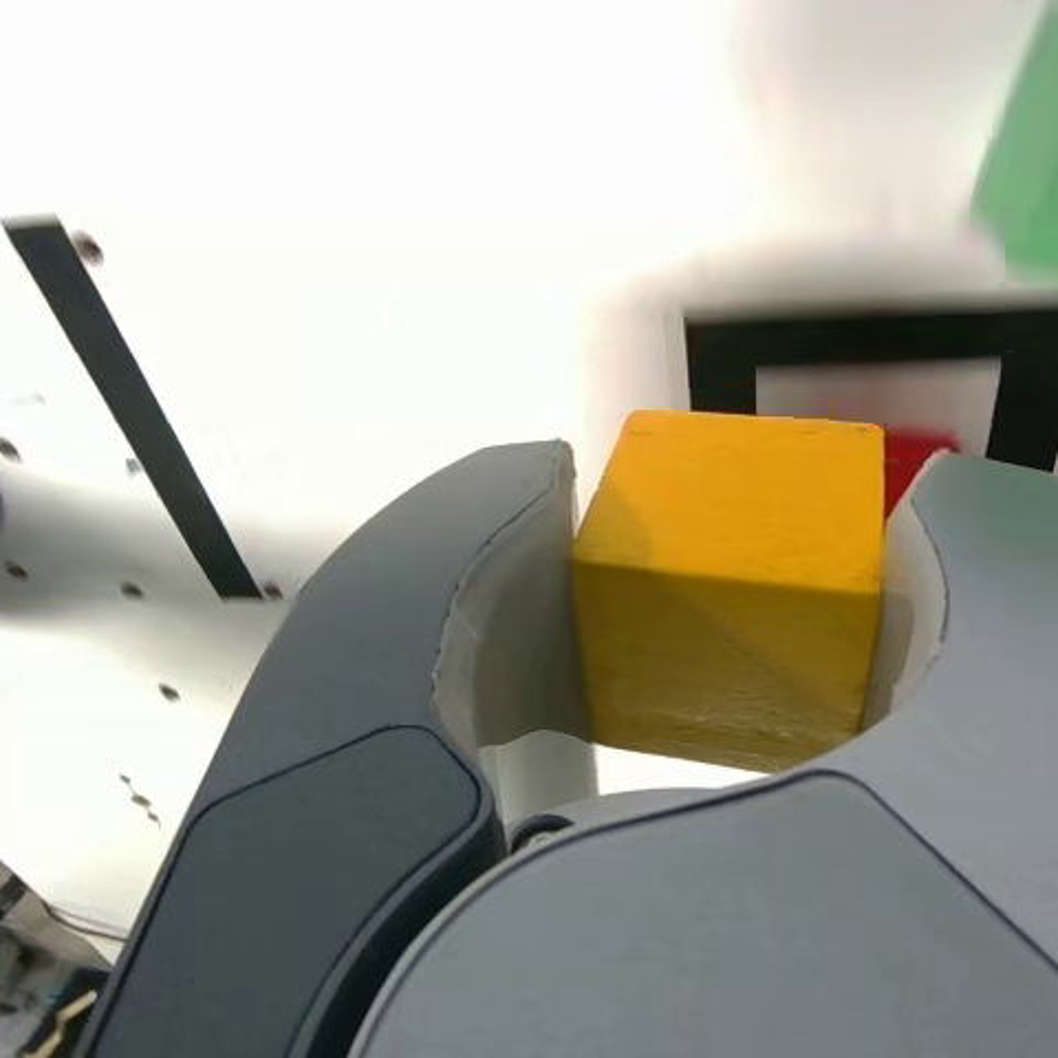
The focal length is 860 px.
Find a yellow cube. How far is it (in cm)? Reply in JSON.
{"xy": [770, 640], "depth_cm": 10.9}
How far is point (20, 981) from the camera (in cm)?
296.4
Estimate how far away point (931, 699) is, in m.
0.07
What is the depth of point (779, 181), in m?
0.20
